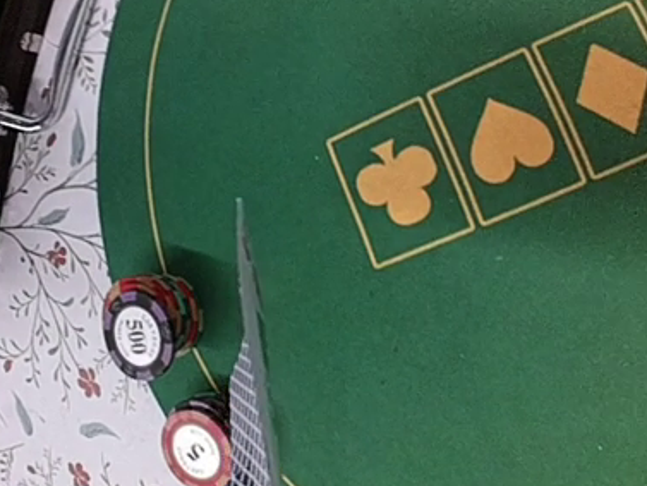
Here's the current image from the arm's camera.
Report the depth value at point column 189, row 311. I need it in cm. Tell me briefly.
=> From the lens, point column 189, row 311 is about 25.4 cm away.
Report the depth value at point column 96, row 402. I need it in cm. Tell me briefly.
=> From the lens, point column 96, row 402 is about 29.6 cm away.
Report the depth value at point column 455, row 143. I need it in cm. Tell me briefly.
=> From the lens, point column 455, row 143 is about 21.5 cm away.
Report the depth value at point column 79, row 62. I need it in cm. Tell me briefly.
=> From the lens, point column 79, row 62 is about 29.7 cm away.
